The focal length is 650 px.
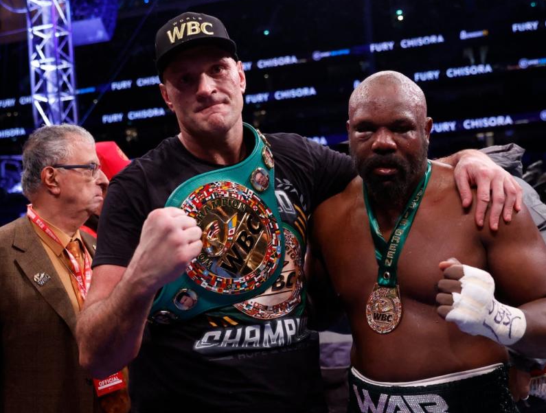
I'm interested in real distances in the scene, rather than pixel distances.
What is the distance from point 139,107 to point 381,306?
11.2m

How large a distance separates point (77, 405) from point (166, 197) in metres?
0.96

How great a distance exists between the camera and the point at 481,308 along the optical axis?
3.99 ft

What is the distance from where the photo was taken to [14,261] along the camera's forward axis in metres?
2.11

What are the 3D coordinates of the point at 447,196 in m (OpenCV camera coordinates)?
(0.42, -0.02, 1.55)

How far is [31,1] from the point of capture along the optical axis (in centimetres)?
649

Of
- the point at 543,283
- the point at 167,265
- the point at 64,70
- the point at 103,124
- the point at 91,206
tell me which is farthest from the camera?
the point at 103,124

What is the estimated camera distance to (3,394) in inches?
80.4

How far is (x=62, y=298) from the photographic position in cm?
209

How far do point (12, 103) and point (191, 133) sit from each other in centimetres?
1209

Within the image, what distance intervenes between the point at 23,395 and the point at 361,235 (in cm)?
119

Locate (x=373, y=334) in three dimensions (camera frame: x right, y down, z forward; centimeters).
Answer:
(24, 30, 151)

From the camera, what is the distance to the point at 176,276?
3.84 ft

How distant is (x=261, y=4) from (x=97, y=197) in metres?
10.0

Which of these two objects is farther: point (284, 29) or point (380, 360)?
point (284, 29)

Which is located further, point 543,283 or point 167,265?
point 543,283

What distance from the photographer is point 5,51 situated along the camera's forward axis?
12.0m

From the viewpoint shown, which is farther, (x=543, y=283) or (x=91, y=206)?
(x=91, y=206)

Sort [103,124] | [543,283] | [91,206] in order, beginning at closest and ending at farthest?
[543,283]
[91,206]
[103,124]

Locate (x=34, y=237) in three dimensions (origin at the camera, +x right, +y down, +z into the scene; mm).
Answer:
(-793, 105, 2187)

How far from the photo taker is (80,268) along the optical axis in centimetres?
226

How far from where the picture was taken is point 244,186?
152 centimetres

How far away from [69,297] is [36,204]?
1.30 ft
